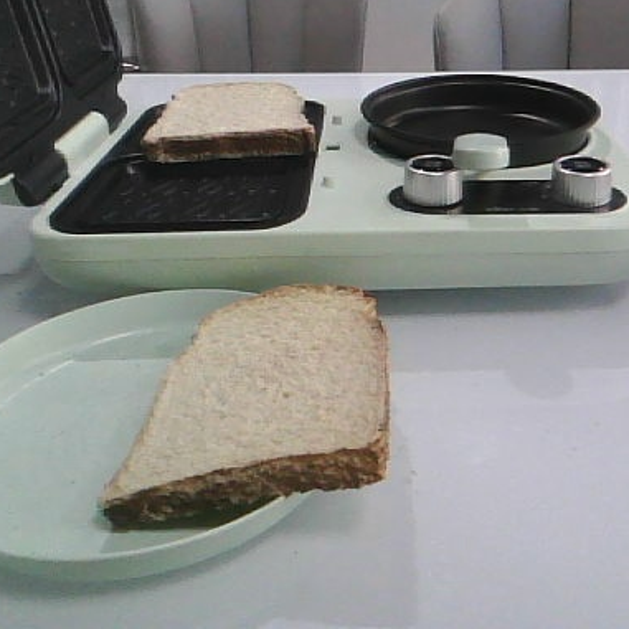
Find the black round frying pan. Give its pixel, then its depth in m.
(535, 119), 0.624 m
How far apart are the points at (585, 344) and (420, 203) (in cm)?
11.7
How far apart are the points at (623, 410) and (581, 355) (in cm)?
4.7
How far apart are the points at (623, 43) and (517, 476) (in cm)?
117.2
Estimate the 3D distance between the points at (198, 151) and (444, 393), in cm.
23.4
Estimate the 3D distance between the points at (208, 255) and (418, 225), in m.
0.111
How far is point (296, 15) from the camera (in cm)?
179.4
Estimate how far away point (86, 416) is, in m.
0.368
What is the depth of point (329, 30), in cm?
176.7
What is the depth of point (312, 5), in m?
1.780
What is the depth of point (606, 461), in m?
0.351
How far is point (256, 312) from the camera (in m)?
0.406
